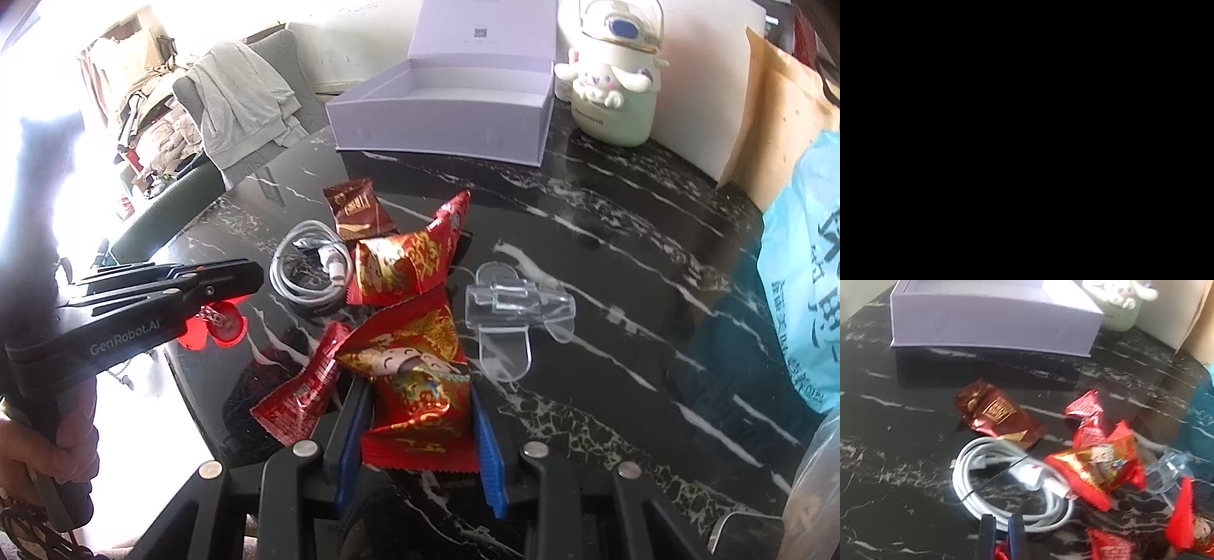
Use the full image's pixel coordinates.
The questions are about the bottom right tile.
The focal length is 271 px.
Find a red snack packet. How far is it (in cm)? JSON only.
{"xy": [1195, 530], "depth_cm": 12.2}
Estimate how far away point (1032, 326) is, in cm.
25.9
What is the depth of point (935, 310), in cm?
23.0
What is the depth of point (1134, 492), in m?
0.189
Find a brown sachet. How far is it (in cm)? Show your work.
Pixel: (997, 416)
Edges: (961, 389), (1032, 448)
Span in the image = sqrt((1032 - 961)^2 + (448 - 389)^2) = 92 px
Actual span ≈ 6.9 cm
Depth = focal length * actual span / span in the image = 271 * 6.9 / 92 = 20.3 cm
